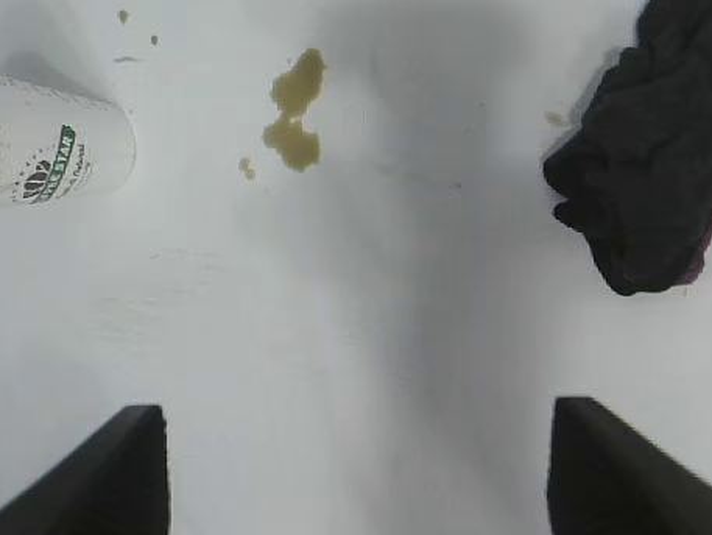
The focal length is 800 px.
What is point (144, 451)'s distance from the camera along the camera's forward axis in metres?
0.107

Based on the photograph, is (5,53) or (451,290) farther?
(5,53)

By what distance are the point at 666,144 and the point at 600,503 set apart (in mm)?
200

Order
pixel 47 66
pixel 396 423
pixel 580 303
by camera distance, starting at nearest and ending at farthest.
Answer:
pixel 580 303 → pixel 396 423 → pixel 47 66

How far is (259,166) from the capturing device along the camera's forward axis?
42.7cm

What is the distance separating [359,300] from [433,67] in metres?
0.117

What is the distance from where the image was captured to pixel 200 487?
459 millimetres

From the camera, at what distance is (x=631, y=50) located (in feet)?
0.967

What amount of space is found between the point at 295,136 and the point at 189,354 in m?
0.144

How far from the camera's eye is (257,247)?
43.0 cm

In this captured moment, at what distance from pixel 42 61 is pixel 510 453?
0.387 m

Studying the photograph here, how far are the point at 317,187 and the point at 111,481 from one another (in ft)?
1.043

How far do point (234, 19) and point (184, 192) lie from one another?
0.101m

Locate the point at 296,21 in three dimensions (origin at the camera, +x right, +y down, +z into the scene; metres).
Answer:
(-0.030, -0.127, 0.408)

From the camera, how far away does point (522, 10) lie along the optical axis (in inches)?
13.49

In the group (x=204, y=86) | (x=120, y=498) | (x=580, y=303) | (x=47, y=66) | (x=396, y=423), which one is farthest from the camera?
(x=47, y=66)

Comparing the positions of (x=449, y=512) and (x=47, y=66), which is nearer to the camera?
(x=449, y=512)

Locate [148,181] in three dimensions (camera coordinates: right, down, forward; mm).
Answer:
(-124, -51, 475)

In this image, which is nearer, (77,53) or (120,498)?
(120,498)

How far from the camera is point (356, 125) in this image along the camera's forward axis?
0.392m

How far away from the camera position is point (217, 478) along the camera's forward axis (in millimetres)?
452

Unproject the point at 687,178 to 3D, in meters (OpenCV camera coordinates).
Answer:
(0.112, -0.030, 0.273)

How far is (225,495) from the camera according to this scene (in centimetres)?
45.0
